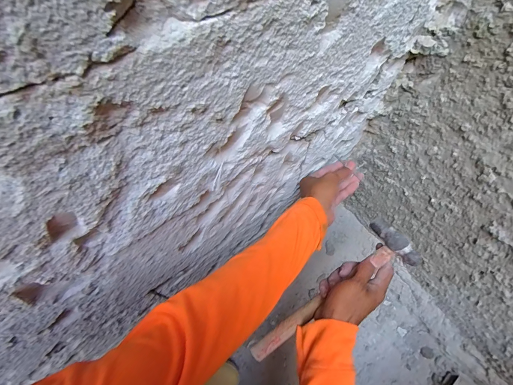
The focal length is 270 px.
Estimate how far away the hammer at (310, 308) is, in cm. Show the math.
Edge pixels: (250, 348), (413, 247)
Actual size across the view ≈ 30.4 cm
Size in the image = √((413 − 250)² + (348 − 247)²) = 192 px
Depth = focal length × actual size ÷ size in the image = 270 × 30.4 ÷ 192 = 42.8 cm
